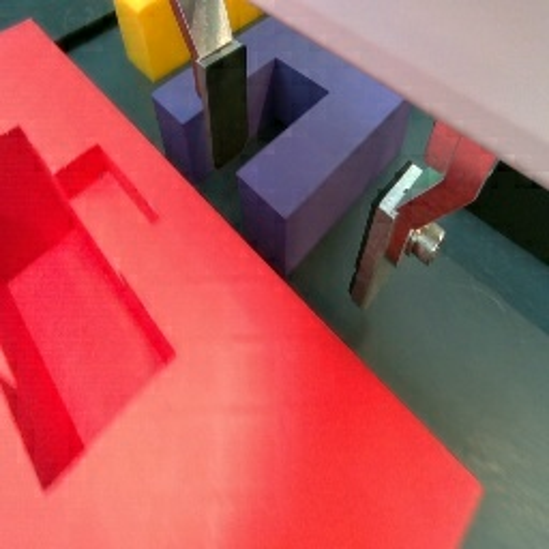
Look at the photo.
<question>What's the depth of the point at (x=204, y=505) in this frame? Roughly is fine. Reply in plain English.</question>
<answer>Depth: 3 inches.</answer>
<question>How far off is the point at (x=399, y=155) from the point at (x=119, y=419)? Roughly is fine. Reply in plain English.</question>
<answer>Somewhere around 7 inches.</answer>
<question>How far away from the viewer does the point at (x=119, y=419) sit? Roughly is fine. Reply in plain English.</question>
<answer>About 3 inches from the camera.</answer>
